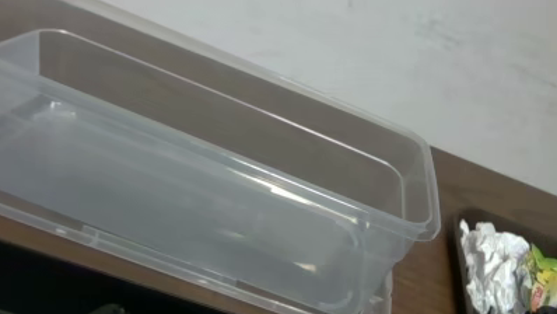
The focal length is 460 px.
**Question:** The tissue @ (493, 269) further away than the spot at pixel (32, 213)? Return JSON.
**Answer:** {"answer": true}

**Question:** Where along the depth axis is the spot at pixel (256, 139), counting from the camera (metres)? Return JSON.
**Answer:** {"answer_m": 0.402}

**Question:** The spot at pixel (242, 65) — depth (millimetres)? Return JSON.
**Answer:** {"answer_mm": 369}

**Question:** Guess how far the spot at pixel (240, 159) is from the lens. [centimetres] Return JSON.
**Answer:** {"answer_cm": 25.8}

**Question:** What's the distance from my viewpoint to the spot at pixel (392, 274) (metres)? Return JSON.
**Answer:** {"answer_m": 0.366}

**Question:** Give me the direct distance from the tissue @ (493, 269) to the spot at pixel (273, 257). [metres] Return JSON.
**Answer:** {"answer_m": 0.198}

